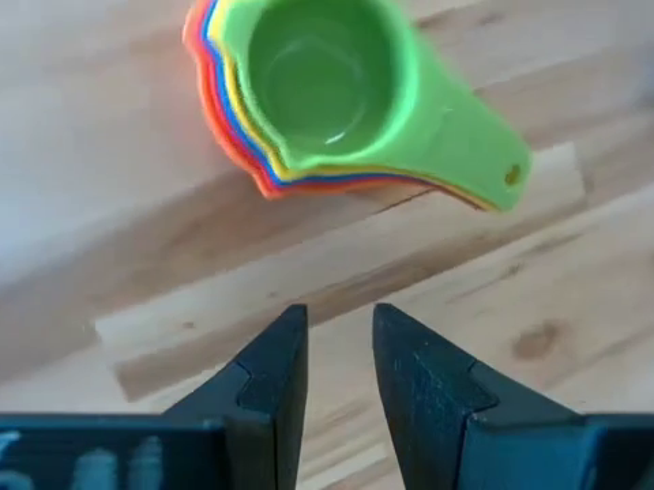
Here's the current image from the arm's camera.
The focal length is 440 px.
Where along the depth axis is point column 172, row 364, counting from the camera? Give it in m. 0.213
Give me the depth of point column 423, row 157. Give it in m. 0.168
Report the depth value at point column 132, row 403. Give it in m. 0.210
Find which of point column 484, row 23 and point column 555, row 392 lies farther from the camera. point column 555, row 392
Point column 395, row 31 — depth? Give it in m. 0.160
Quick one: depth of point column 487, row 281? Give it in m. 0.257
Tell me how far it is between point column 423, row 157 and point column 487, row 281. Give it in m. 0.118
